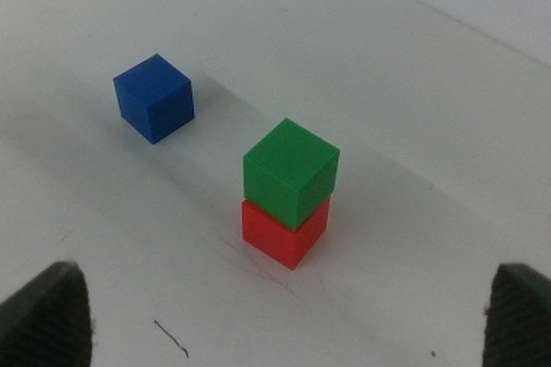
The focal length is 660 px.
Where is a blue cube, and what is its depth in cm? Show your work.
Pixel: (150, 86)
Opposite edges: (135, 66), (175, 129)
Apparent size = √((175 − 135)² + (129 − 66)²) = 75 px
Real size ≈ 6.7 cm
Distance from the camera = focal length × real size / apparent size = 660 × 6.7 / 75 = 59.0 cm
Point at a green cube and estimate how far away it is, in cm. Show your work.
Pixel: (290, 162)
Opposite edges: (263, 208), (315, 136)
Apparent size = √((315 − 263)² + (208 − 136)²) = 89 px
Real size ≈ 6.5 cm
Distance from the camera = focal length × real size / apparent size = 660 × 6.5 / 89 = 48.2 cm
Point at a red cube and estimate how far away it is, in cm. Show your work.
Pixel: (283, 242)
Opposite edges: (242, 234), (321, 233)
Apparent size = √((321 − 242)² + (234 − 233)²) = 79 px
Real size ≈ 6.3 cm
Distance from the camera = focal length × real size / apparent size = 660 × 6.3 / 79 = 52.6 cm
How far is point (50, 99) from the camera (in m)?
0.640
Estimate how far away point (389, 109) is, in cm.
62.6
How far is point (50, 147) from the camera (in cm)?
60.2
